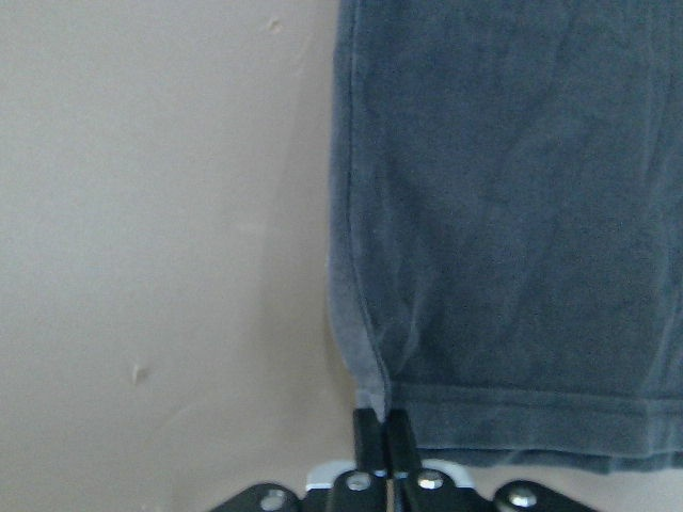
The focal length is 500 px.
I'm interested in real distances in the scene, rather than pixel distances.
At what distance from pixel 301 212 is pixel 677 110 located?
5.99 inches

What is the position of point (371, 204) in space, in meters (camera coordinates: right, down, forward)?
(0.010, -0.018, 0.159)

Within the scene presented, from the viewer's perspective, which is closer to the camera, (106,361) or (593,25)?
(106,361)

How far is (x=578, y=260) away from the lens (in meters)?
0.178

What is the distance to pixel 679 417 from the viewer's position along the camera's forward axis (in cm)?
17.7

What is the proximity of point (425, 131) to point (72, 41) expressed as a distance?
0.113m

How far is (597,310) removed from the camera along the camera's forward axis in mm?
177

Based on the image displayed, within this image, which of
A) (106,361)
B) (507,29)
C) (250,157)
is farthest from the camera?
(507,29)

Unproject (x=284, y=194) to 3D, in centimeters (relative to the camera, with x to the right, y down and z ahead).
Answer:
(-1.8, -2.0, 15.8)

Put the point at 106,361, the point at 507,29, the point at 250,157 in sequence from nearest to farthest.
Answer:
1. the point at 106,361
2. the point at 250,157
3. the point at 507,29

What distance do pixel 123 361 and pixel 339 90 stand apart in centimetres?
10.5

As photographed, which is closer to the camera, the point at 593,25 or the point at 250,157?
the point at 250,157

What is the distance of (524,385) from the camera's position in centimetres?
16.7

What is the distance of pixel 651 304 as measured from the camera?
180mm

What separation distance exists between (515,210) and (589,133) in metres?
0.045

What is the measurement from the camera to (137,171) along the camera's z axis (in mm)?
147

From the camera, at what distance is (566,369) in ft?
0.563

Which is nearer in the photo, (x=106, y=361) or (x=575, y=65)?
(x=106, y=361)

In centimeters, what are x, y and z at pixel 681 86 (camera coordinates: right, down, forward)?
(13.2, -6.7, 19.2)

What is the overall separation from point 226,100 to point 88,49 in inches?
1.67

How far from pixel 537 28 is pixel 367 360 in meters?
0.135

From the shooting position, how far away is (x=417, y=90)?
16.9 centimetres

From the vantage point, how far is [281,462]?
0.477 feet
